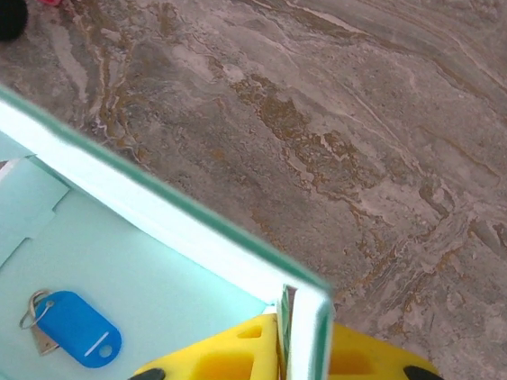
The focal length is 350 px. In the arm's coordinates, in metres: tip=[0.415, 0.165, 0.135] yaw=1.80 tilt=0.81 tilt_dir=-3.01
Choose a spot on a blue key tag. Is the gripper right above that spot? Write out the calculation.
Blue key tag: at (76, 328)
Where the gripper would land: (262, 331)
Error right in the image ≈ -0.100 m
Error up in the image ≈ 0.003 m
Image right, in the arm's axes = (cos(yaw), sin(yaw)) = (cos(1.80), sin(1.80)) = (-0.227, 0.974)
Image up, in the arm's axes = (-sin(yaw), cos(yaw)) = (-0.974, -0.227)
Move = error right · image right + error up · image up = -0.100 · (-0.227, 0.974) + 0.003 · (-0.974, -0.227) = (0.020, -0.098) m
Target = tip + move = (0.415, 0.165) + (0.020, -0.098) = (0.435, 0.067) m
Length of the move = √(0.020² + (-0.098)²) = 0.100 m
Lined up (within 0.02 m)? 0.100 ≥ 0.02, so no
